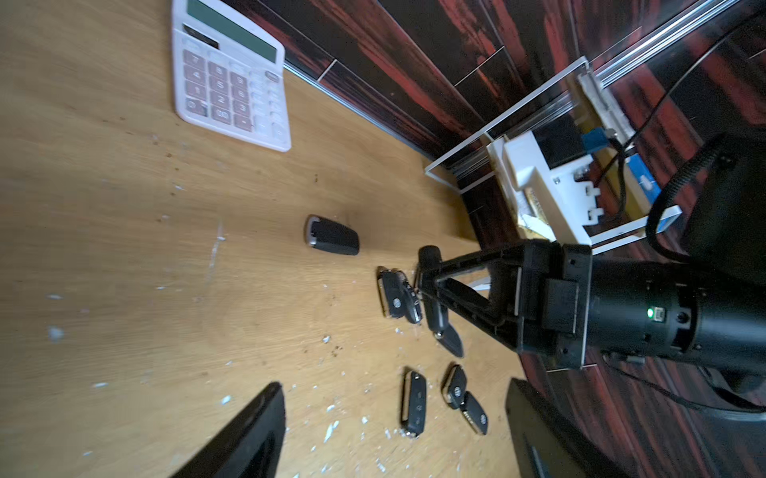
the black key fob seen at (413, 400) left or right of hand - right
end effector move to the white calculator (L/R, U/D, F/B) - 192 mm left, 129 mm up, 309 mm forward
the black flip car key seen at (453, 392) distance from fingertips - 362 mm
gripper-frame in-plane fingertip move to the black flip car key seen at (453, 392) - 92 mm right, 285 mm down
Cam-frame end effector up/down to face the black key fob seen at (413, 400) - down
